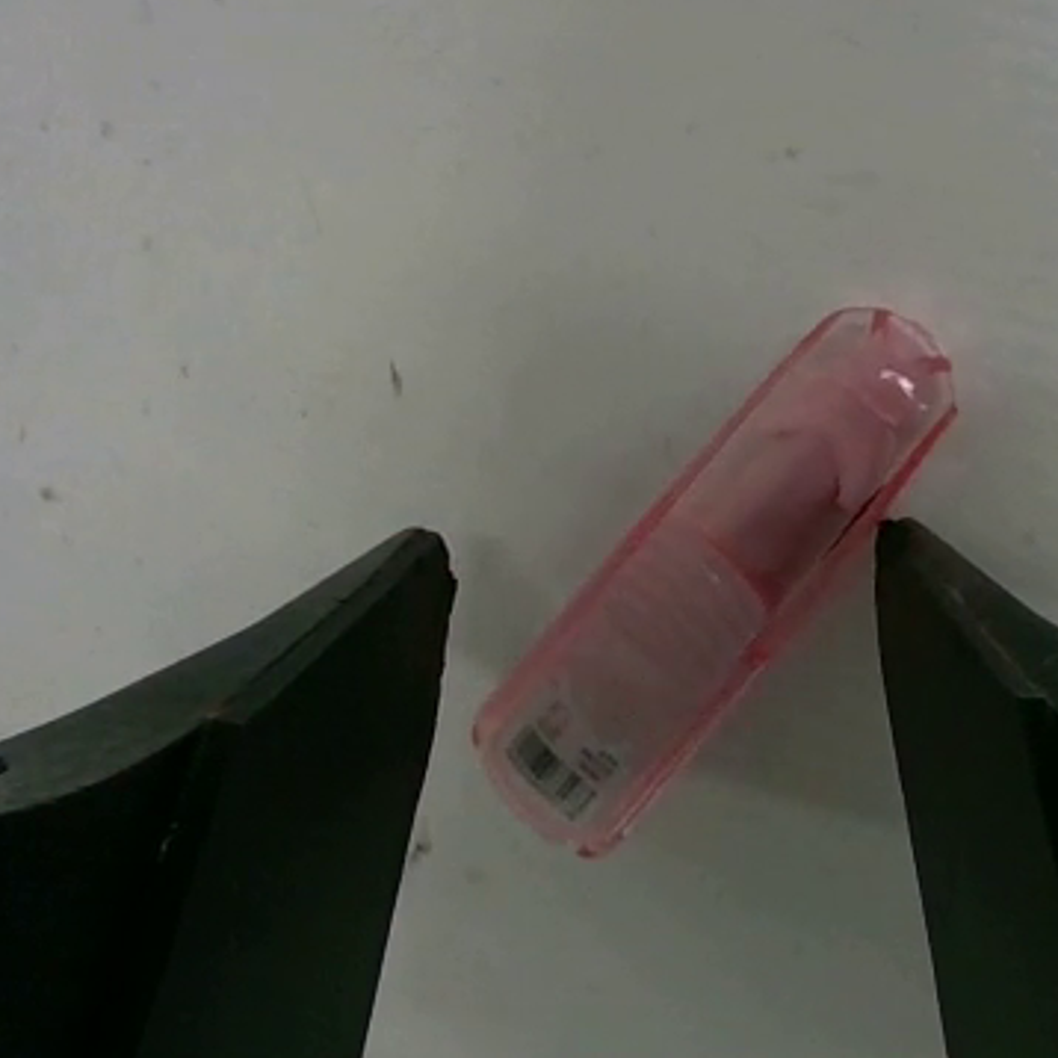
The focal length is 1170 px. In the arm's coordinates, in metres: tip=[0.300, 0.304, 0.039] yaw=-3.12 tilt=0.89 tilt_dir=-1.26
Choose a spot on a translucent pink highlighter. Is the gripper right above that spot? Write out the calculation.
Translucent pink highlighter: at (713, 580)
Going straight down, the gripper lands at: (668, 546)
Error right in the picture ~ 0.006 m
Error up in the picture ~ -0.004 m
Picture right, in the arm's axes = (cos(yaw), sin(yaw)) = (cos(-3.12), sin(-3.12)) = (-1.000, -0.022)
Picture up, in the arm's axes = (-sin(yaw), cos(yaw)) = (0.022, -1.000)
Move = error right * picture right + error up * picture up = 0.006 * (-1.000, -0.022) + (-0.004) * (0.022, -1.000) = (-0.006, 0.004) m
Target = tip + move = (0.300, 0.304) + (-0.006, 0.004) = (0.294, 0.308) m
Distance to move = sqrt((-0.006)**2 + 0.004**2) = 0.007 m
Lined up (within 0.02 m)? 0.007 < 0.02, so yes
